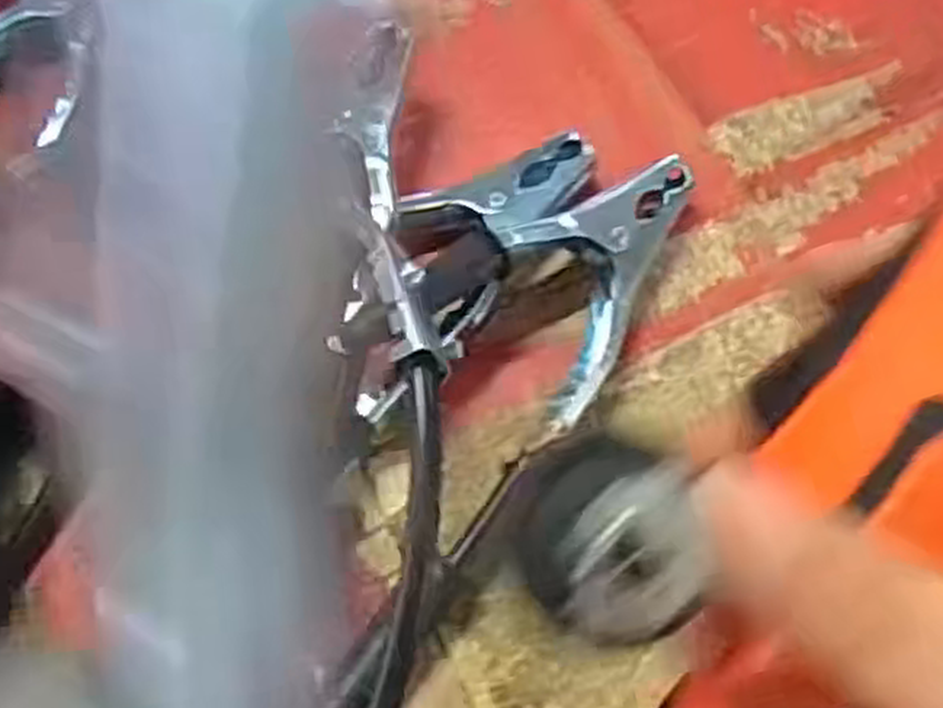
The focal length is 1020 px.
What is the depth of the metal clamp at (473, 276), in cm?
37.2
